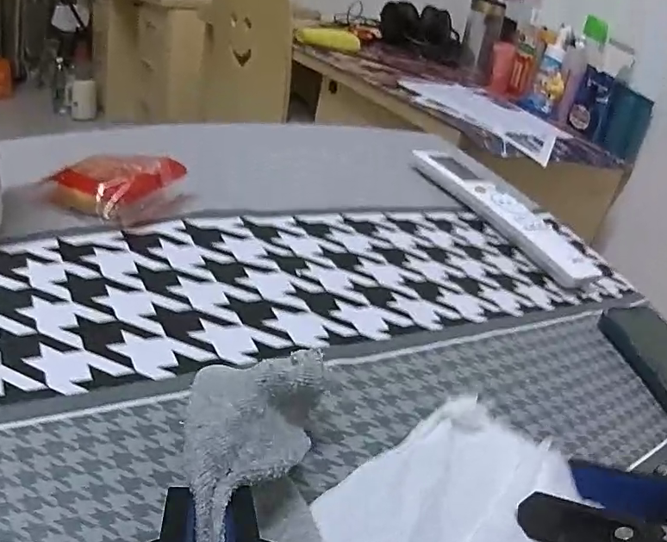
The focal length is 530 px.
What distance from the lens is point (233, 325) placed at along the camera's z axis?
0.236 metres

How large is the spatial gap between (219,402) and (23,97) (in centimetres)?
320.6

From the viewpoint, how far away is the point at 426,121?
707 millimetres

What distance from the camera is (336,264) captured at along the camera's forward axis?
301 mm

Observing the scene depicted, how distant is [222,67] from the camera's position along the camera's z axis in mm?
1163

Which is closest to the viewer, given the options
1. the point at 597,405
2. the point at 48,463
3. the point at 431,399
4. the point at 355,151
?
the point at 48,463

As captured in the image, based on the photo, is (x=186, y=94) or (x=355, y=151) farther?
(x=186, y=94)

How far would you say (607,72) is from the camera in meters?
0.983

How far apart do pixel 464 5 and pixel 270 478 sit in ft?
4.747

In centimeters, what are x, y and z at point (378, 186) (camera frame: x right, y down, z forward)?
(3.7, -6.7, 41.7)

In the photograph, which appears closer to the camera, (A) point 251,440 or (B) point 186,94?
(A) point 251,440

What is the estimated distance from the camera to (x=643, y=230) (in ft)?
3.278

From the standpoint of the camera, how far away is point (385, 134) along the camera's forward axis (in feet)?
1.788

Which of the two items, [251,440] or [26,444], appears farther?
[26,444]

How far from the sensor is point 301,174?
1.308 feet

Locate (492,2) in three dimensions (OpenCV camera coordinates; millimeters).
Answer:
(369, -583, 1013)

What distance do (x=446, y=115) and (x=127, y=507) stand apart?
67.0 cm

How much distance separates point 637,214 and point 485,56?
456 millimetres

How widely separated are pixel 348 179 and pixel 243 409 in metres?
0.299

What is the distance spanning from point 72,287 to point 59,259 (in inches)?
1.04

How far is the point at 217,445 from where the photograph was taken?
0.124 metres

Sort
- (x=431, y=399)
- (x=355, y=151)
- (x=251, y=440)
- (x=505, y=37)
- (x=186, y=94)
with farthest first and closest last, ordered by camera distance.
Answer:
(x=186, y=94) > (x=505, y=37) > (x=355, y=151) > (x=431, y=399) > (x=251, y=440)

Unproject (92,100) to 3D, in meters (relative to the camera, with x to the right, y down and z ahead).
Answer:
(-1.152, -0.909, 2.398)
